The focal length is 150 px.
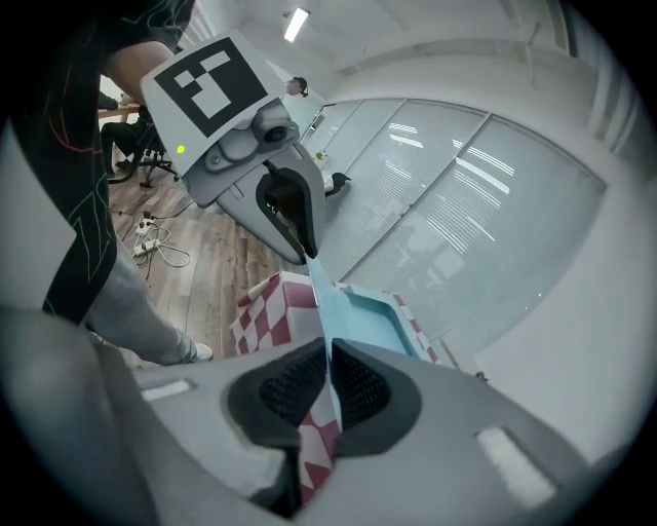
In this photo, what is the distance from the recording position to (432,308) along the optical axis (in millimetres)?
904

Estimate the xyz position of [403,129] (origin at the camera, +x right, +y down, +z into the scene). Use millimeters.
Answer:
(805, -1439, 1277)

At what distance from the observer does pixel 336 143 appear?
7.163 feet

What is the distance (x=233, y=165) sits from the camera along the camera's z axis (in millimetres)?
93

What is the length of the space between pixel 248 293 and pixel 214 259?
3.156ft

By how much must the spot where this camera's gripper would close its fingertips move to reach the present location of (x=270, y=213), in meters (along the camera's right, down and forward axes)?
(-0.045, -0.096, 0.019)

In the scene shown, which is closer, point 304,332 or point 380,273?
point 304,332

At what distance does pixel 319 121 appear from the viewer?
3.03 m

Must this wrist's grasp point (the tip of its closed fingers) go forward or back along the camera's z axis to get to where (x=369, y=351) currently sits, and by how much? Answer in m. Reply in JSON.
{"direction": "back", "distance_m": 0.026}

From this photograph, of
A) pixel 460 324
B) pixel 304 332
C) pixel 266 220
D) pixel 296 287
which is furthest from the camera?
pixel 460 324

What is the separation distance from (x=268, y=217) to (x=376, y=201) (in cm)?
150.4

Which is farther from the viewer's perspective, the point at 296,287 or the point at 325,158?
the point at 325,158

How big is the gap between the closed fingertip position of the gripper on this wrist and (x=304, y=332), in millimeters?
183

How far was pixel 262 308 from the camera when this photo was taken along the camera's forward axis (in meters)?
0.36

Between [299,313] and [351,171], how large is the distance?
77.63 inches

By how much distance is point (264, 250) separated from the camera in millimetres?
1490

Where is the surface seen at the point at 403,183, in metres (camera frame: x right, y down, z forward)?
(0.667, -0.711, 1.226)

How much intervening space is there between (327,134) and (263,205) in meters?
3.40

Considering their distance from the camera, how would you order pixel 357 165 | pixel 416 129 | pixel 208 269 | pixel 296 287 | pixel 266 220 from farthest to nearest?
pixel 357 165 > pixel 416 129 > pixel 208 269 > pixel 296 287 > pixel 266 220

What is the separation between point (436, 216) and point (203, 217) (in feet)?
6.68

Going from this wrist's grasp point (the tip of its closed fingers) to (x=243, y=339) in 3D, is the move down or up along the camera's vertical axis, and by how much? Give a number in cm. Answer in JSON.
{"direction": "down", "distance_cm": 19.5}

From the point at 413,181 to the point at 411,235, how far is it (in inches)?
19.96

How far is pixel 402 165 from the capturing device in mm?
1252

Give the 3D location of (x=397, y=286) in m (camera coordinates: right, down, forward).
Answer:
(0.523, 0.185, 1.126)

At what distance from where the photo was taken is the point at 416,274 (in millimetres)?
1038

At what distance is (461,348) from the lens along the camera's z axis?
2.216 ft

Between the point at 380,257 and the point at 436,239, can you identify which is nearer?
the point at 436,239
